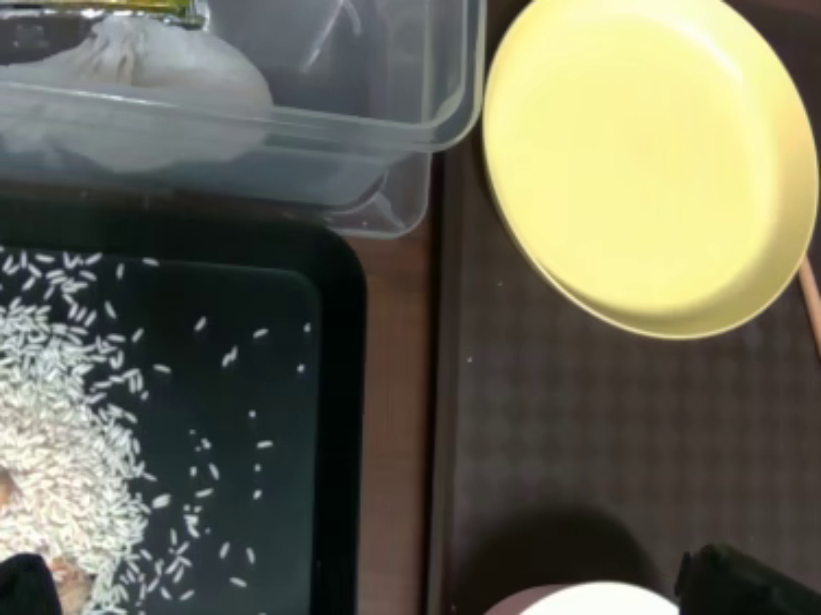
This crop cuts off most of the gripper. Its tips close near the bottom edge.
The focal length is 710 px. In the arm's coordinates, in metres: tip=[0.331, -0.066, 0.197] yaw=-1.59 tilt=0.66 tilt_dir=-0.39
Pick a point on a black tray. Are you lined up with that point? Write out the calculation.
Black tray: pixel (258, 273)
Where the gripper would land if lowered vertically: (225, 491)
Error right in the image ≈ 0.011 m
Error up in the image ≈ 0.091 m
Image right, in the arm's axes = (cos(yaw), sin(yaw)) = (cos(-1.59), sin(-1.59)) = (-0.019, -1.000)
Image up, in the arm's axes = (-sin(yaw), cos(yaw)) = (1.000, -0.019)
Move = error right · image right + error up · image up = 0.011 · (-0.019, -1.000) + 0.091 · (1.000, -0.019) = (0.091, -0.013) m
Target = tip + move = (0.331, -0.066) + (0.091, -0.013) = (0.422, -0.079) m
Length of the move = √(0.091² + (-0.013)²) = 0.092 m
Lined up (within 0.02 m)? 0.092 ≥ 0.02, so no
